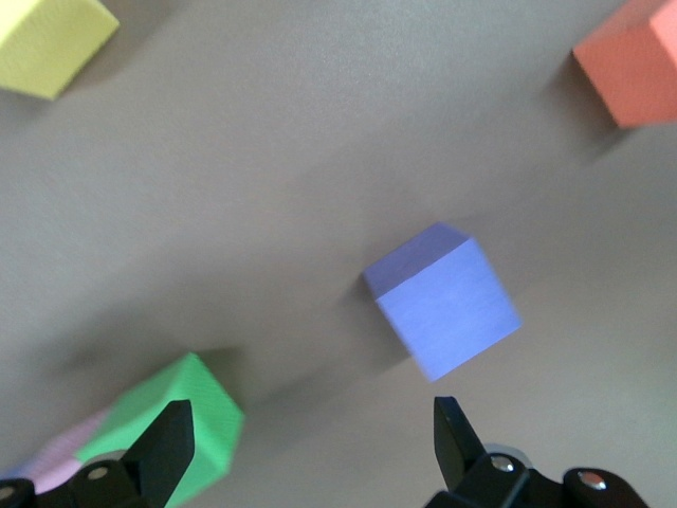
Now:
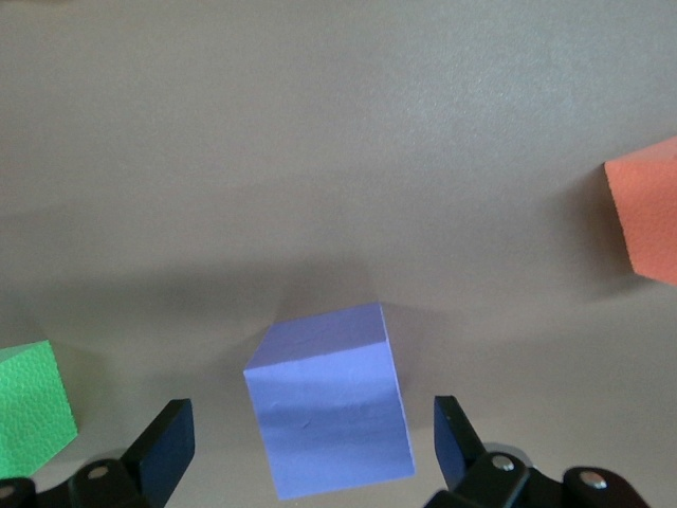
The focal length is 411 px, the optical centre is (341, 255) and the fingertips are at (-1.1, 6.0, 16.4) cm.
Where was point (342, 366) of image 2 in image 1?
[445, 269]
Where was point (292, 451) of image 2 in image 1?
[430, 343]
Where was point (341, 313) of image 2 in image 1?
[417, 239]
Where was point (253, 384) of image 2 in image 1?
[389, 305]
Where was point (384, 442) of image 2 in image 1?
[492, 312]
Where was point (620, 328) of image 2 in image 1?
[622, 173]
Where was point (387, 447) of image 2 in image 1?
[496, 314]
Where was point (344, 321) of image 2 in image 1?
[424, 241]
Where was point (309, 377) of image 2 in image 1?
[425, 285]
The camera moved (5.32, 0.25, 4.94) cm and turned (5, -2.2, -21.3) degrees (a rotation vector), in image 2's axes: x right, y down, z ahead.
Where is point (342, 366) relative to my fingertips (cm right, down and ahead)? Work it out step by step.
Match in image 1: (445, 269)
Lens distortion: small
With the camera's turn undone = (445, 269) rotated by (-5, 2.2, 21.3) degrees = (444, 345)
Disparity in x = 444 - 342 = 102 px
Pixels from centre = 444 - 341 = 103 px
Depth = (focal length · move right - pixels from centre · move ahead) / disparity = (411 · 5.32 - 103 · 4.94) / 102 = (2186.52 - 508.82) / 102 = 1677.7 / 102 = 16.4 cm
Right of the camera = (x - centre x) · depth / focal length = (342 - 341) · 16.4 / 411 = 0.0 cm
Down from the camera = (y - centre y) · depth / focal length = (366 - 255) · 16.4 / 411 = 4.4 cm
Offset = (right, down, depth) - fingertips = (0.0, 4.4, 16.4) - (-1.1, 6.0, 16.4) = (1.1, -1.6, 0.0) cm
Between the fingers? maybe
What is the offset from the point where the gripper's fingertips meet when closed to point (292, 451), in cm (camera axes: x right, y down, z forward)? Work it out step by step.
Match in image 1: (430, 343)
Lens distortion: small
With the camera's turn undone = (430, 343) rotated by (-5, 2.2, 21.3) degrees = (403, 412)
Disparity in x = 403 - 292 = 111 px
Pixels from centre = 403 - 341 = 62 px
Depth = (focal length · move right - pixels from centre · move ahead) / disparity = (411 · 5.32 - 62 · 4.94) / 111 = (2186.52 - 306.28) / 111 = 1880.24 / 111 = 16.9 cm
Right of the camera = (x - centre x) · depth / focal length = (292 - 341) · 16.9 / 411 = -2.0 cm
Down from the camera = (y - centre y) · depth / focal length = (451 - 255) · 16.9 / 411 = 8.1 cm
Offset = (right, down, depth) - fingertips = (-2.0, 8.1, 16.9) - (-1.1, 6.0, 16.4) = (-0.9, 2.1, 0.5) cm
Between the fingers? no
